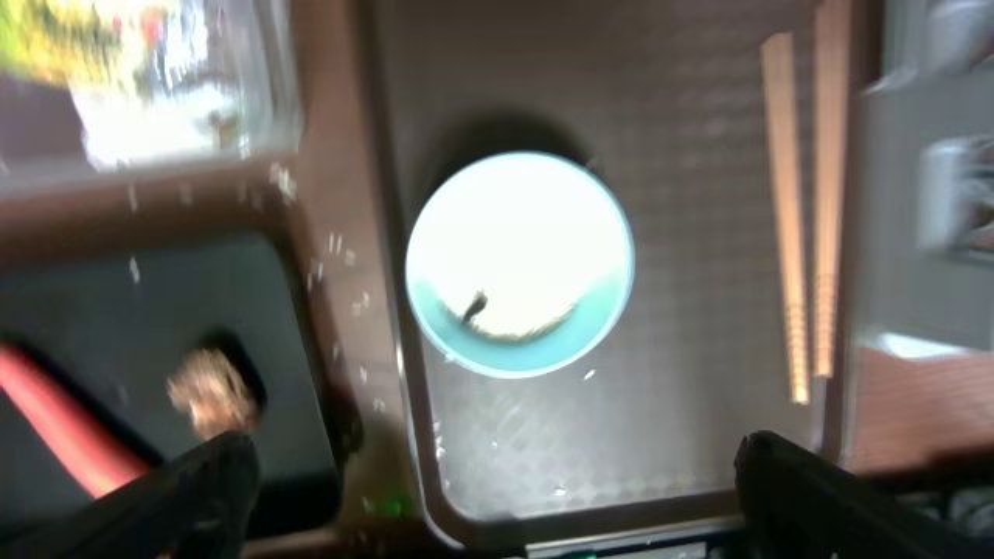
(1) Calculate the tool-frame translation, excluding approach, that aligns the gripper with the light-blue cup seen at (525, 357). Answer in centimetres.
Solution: It's 1.5 centimeters right and 10.1 centimeters down.
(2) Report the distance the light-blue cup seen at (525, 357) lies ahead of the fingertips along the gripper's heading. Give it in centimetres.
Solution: Close to 17.8 centimeters.
